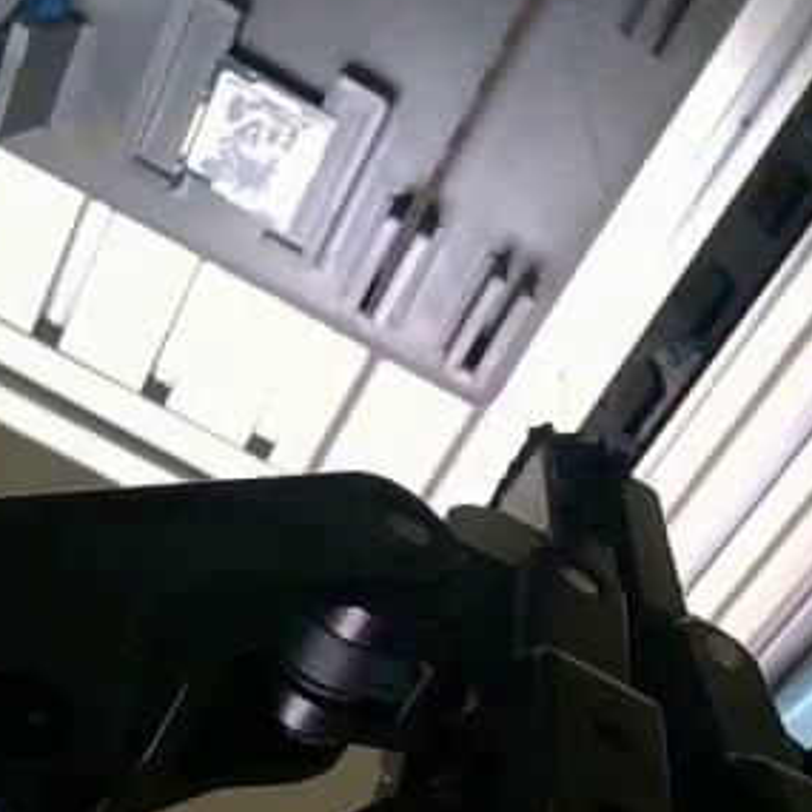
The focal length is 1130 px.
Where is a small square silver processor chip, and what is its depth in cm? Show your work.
Pixel: (257, 141)
Edge pixels: (198, 118), (315, 176)
Size in the image = sqrt((315 - 198)^2 + (176 - 118)^2) = 131 px
Real size ≈ 3.7 cm
Depth = focal length * real size / size in the image = 1130 * 3.7 / 131 = 31.9 cm
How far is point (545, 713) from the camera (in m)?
0.090
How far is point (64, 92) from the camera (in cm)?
33.3
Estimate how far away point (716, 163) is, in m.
0.348
